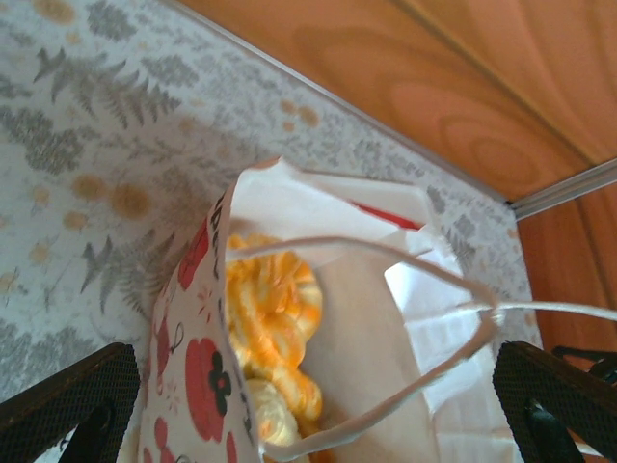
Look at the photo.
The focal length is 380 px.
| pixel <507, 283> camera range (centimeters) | 78 |
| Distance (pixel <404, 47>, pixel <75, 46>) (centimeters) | 48 |
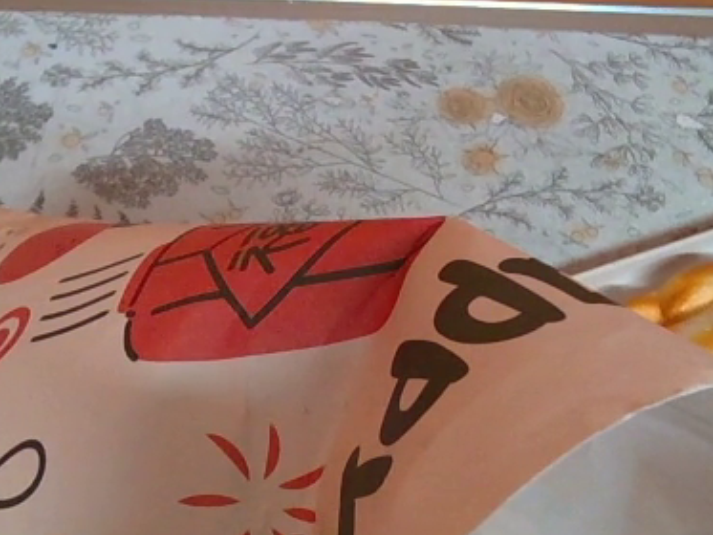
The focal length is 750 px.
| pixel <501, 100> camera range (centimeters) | 45 |
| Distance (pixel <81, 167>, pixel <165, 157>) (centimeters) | 4 |
